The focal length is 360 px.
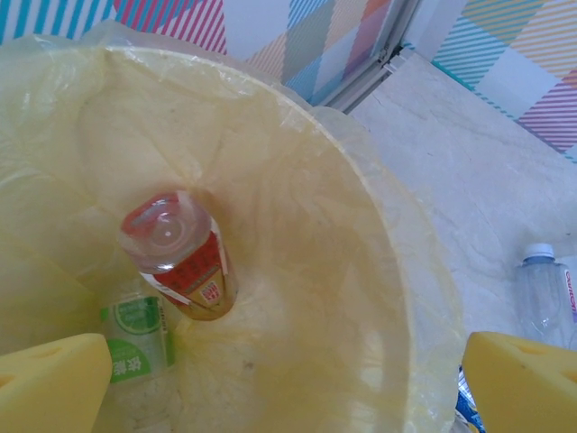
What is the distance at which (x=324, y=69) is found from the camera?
530mm

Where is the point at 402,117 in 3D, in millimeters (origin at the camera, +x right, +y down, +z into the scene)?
(186, -156, 551)

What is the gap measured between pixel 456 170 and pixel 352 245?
416mm

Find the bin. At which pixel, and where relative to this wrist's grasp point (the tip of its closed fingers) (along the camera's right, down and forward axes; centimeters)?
(361, 226), offset (3.7, -3.1, 7.8)

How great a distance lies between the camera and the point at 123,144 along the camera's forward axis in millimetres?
228

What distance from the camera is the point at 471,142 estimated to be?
54.4 centimetres

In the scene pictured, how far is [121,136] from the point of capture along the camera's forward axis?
22.2 centimetres

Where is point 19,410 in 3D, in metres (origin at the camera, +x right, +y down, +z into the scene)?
(-0.047, 0.035, 0.063)

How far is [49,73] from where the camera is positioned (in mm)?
167

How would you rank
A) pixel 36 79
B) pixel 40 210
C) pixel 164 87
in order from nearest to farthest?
pixel 36 79
pixel 164 87
pixel 40 210

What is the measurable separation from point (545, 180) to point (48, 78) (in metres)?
0.63

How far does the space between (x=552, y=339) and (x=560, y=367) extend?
42.3cm

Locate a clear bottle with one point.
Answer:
[544, 298]

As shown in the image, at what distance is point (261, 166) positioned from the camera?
0.735 ft

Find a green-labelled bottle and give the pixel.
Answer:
(135, 348)

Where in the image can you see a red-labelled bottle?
(180, 262)

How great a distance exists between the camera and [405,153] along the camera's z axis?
527 millimetres

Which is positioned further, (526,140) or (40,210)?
(526,140)

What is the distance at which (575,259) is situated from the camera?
17.46 inches

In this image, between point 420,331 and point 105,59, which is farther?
point 105,59

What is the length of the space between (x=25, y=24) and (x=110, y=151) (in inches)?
3.00
